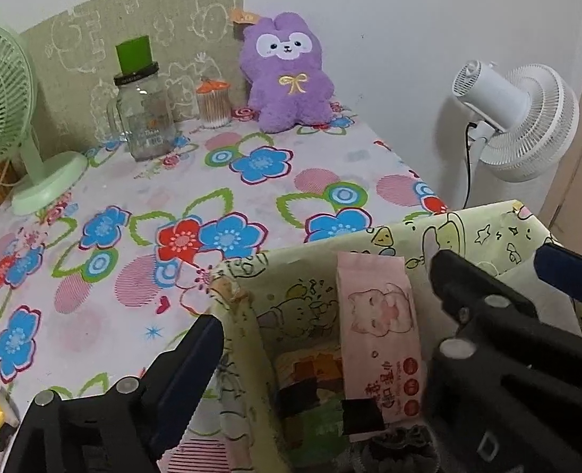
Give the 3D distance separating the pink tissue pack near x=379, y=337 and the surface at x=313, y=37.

510 millimeters

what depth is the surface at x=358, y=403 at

132 millimeters

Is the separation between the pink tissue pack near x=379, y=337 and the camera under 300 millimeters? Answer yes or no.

yes

